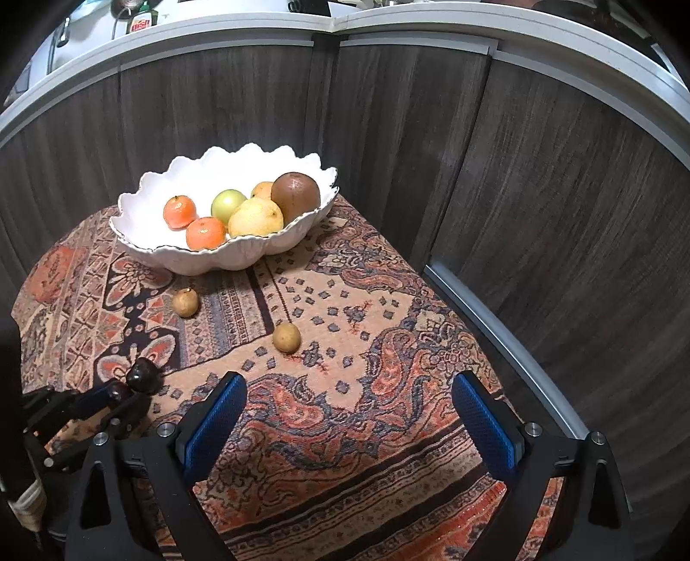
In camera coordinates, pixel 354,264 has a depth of 11.2 in.
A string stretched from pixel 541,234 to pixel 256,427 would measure 12.8 in.
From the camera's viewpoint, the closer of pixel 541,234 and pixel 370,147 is pixel 541,234.
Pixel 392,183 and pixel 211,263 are 12.6 in apart.
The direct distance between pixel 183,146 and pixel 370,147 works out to 14.7 in.
